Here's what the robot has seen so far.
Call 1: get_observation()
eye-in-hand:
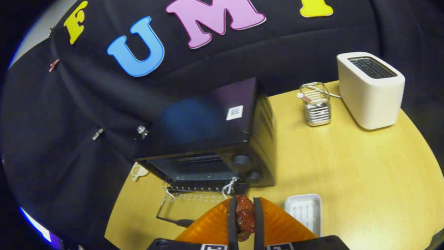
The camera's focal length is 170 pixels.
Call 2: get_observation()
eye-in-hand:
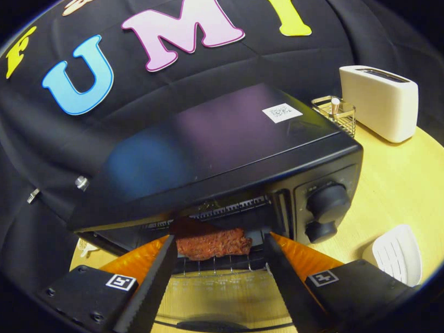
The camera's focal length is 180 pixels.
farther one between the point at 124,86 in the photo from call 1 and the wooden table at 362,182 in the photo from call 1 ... the point at 124,86 in the photo from call 1
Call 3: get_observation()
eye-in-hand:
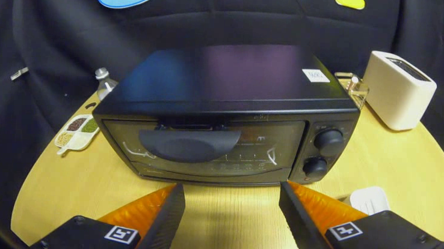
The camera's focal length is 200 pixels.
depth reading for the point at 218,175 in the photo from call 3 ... 265 millimeters
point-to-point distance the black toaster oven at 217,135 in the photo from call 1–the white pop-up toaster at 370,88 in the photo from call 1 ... 320 millimeters
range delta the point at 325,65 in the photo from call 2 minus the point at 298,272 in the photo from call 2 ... 421 millimeters
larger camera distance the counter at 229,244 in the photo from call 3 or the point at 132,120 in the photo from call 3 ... the counter at 229,244 in the photo from call 3
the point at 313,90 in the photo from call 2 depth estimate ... 566 millimeters
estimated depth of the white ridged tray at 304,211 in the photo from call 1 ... 249 millimeters
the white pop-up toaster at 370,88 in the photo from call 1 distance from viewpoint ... 233 millimeters
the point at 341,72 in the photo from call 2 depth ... 319 millimeters
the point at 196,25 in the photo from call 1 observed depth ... 591 millimeters
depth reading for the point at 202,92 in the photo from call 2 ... 551 millimeters
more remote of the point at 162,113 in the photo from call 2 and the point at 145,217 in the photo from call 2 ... the point at 162,113 in the photo from call 2
